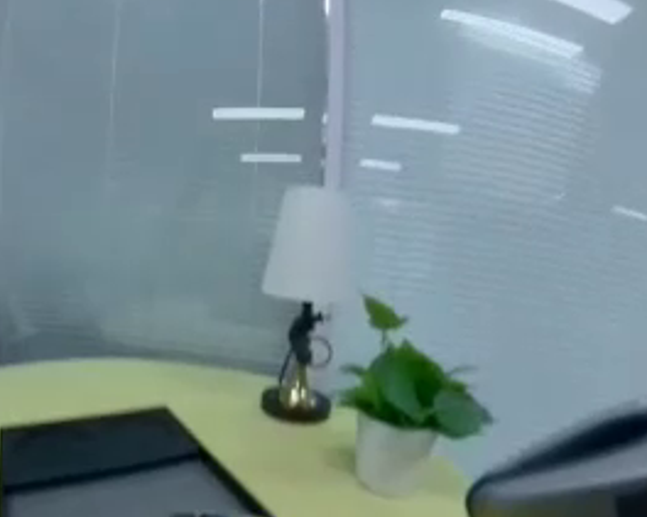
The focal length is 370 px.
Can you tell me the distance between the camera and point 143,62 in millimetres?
834

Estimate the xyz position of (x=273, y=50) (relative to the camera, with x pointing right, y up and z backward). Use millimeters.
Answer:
(-92, 500, -865)

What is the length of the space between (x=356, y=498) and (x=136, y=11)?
1.154 m

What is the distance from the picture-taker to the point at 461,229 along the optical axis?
0.912 meters

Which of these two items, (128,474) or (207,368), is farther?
(207,368)

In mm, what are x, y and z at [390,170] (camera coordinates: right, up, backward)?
(156, 200, -892)

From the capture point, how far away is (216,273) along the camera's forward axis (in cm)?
86.4

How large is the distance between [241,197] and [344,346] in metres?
0.427

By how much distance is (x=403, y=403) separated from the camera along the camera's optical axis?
368mm

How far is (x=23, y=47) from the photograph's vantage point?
790 millimetres

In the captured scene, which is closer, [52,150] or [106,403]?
[106,403]

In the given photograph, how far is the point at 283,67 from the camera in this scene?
0.868 meters

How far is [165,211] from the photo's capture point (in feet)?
2.785

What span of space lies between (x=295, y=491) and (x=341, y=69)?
85.8 cm

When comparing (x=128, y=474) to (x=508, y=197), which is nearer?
(x=128, y=474)

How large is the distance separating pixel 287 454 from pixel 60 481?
32.7cm

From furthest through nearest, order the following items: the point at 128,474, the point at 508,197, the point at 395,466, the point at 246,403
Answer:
1. the point at 508,197
2. the point at 246,403
3. the point at 395,466
4. the point at 128,474

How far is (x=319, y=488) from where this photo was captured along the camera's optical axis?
0.410 m

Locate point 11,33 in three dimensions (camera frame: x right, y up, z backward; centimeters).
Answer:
(-83.2, 73.8, -78.4)

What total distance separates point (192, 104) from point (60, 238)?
494mm

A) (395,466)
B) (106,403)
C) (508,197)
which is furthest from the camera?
(508,197)

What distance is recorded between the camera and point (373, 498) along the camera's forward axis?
407 millimetres

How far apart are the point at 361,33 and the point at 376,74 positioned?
0.109 meters
